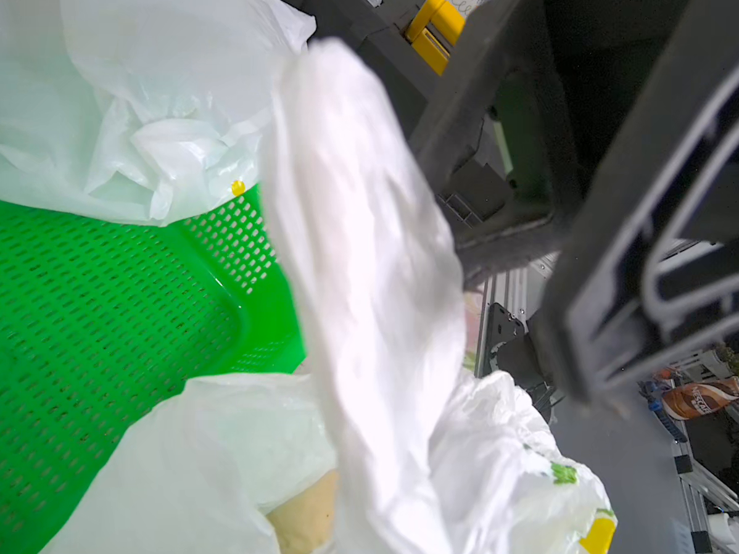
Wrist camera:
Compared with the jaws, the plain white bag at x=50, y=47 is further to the left in the image.
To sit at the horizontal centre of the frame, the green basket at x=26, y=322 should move right.
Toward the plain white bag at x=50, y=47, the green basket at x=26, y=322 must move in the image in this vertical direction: up.
